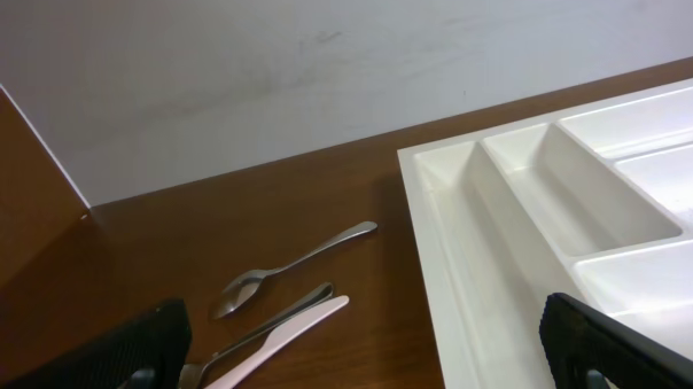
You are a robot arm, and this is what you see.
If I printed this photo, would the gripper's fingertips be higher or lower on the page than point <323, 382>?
higher

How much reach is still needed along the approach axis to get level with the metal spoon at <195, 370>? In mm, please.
134 mm

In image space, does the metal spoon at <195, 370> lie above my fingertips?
no

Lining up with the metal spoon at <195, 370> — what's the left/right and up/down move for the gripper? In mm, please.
left 142 mm, down 199 mm

